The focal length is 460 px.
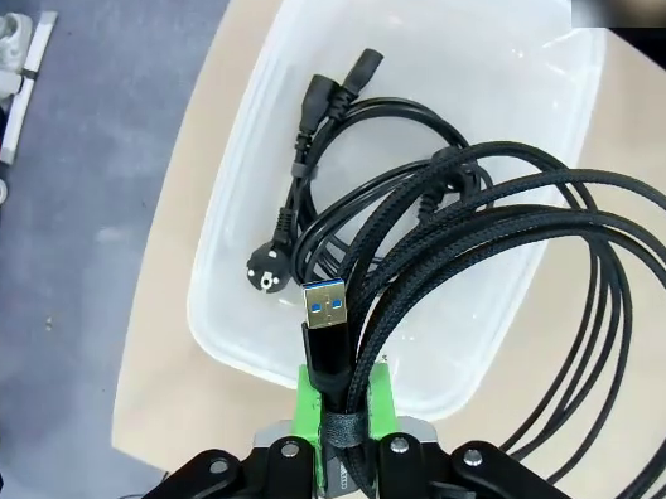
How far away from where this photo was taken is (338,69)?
36.2 centimetres

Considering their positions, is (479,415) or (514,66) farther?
(479,415)

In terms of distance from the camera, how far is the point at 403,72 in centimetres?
36.5

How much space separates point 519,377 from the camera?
1.397 feet

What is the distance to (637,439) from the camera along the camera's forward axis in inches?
17.60

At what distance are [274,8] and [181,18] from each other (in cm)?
99.3

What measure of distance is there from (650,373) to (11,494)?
2206 millimetres

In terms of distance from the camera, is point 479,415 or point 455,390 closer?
point 455,390

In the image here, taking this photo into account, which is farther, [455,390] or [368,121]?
[368,121]

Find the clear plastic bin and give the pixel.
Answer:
(246, 330)

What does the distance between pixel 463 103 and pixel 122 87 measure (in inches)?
44.86

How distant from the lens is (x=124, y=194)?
1.232 meters

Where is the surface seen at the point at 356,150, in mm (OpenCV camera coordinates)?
(19, -83, 378)

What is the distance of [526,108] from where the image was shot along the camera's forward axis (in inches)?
13.33

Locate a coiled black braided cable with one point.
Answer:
[595,217]

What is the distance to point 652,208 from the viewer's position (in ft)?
1.299

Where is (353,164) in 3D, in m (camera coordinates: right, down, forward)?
(0.017, -0.071, 0.380)

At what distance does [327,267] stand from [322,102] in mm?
130

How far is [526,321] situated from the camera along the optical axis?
1.364 feet
